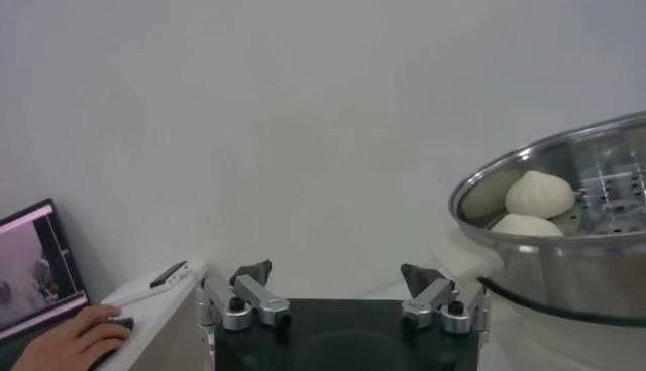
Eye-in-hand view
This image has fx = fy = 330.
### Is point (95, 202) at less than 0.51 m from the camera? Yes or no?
no

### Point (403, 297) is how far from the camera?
roughly 0.635 m

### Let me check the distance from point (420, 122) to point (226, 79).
roughly 0.374 m

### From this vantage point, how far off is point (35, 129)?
roughly 0.672 m

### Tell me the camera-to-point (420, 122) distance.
roughly 0.618 m

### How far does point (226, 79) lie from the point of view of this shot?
roughly 0.628 m

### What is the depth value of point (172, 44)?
roughly 0.621 m

